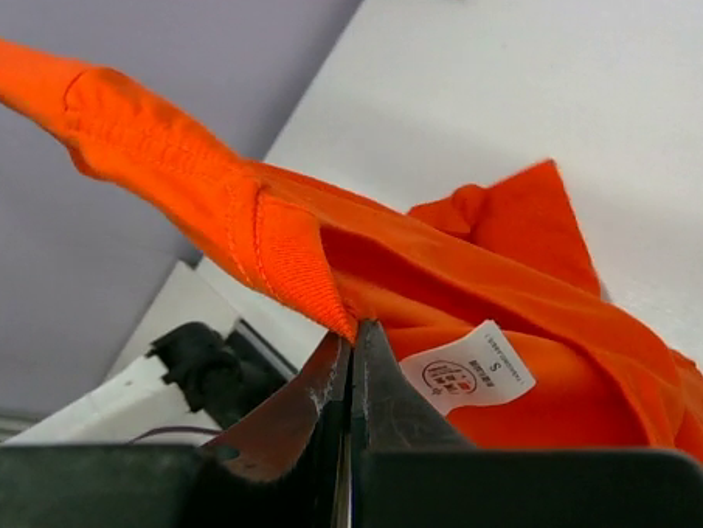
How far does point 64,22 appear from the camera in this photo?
2.309ft

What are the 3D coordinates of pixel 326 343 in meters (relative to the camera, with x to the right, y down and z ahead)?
(-0.005, 0.016, 0.126)

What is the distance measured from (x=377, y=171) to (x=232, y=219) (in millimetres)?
600

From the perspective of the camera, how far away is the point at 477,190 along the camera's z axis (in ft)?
2.15

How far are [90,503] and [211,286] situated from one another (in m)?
0.86

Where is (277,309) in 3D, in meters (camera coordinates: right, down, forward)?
(-0.094, 0.058, 0.786)

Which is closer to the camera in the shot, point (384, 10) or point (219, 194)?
point (219, 194)

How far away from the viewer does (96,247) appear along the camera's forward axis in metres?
0.85

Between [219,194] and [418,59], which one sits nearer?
[219,194]

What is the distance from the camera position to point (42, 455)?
0.115ft

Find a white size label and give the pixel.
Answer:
[467,367]

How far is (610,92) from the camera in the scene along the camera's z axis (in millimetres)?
611

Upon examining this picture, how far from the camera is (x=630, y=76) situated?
1.981 feet

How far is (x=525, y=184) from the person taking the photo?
0.63 meters

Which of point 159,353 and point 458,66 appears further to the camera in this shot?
point 458,66

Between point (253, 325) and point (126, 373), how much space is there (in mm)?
200

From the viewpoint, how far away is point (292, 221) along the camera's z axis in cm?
17.3

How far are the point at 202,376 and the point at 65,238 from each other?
0.33 m
